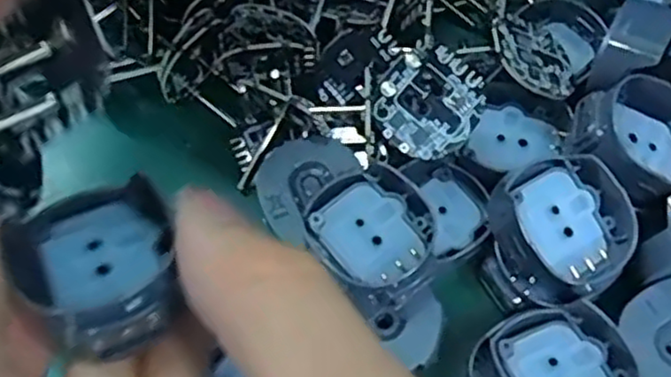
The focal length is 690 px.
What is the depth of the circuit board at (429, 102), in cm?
15.2
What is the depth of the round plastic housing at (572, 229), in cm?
14.8
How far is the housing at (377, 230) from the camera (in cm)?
14.4
